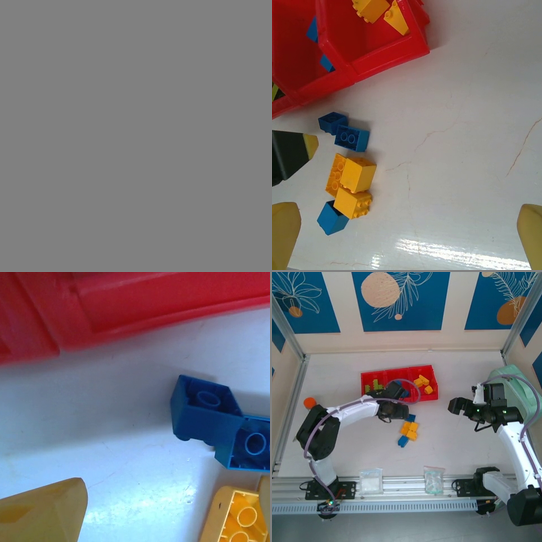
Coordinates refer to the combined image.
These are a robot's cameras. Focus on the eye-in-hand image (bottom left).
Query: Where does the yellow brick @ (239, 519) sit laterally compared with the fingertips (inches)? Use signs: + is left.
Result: -1.6
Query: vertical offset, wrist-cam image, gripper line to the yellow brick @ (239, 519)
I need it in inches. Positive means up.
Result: -1.8
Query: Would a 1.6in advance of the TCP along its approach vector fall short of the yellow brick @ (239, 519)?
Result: no
